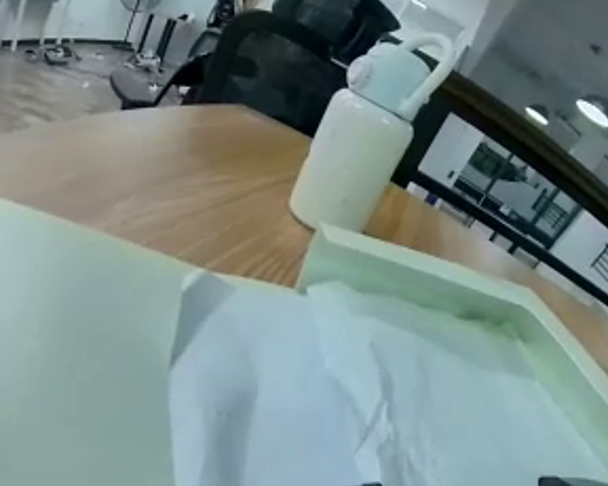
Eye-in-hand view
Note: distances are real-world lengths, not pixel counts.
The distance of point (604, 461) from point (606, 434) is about 2.1cm.
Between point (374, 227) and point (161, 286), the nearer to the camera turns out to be point (161, 286).
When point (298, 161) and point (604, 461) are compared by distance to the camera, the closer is point (604, 461).
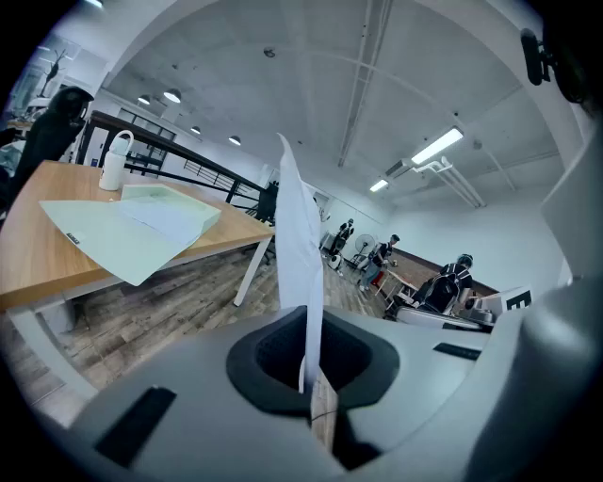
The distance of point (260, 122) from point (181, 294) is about 541.7cm.
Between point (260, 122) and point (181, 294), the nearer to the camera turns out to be point (181, 294).
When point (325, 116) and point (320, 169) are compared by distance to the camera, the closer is point (325, 116).
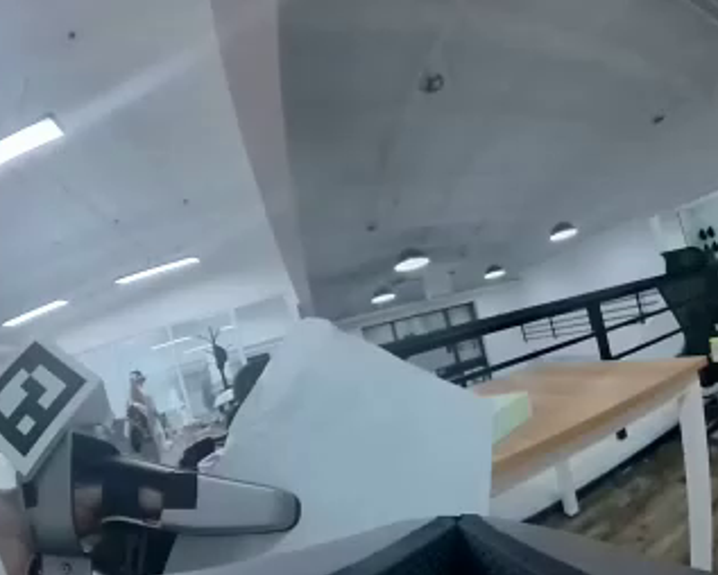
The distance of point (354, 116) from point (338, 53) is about 75.1cm.
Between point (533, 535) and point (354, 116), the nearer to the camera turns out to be point (533, 535).
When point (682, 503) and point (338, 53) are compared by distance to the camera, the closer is point (682, 503).
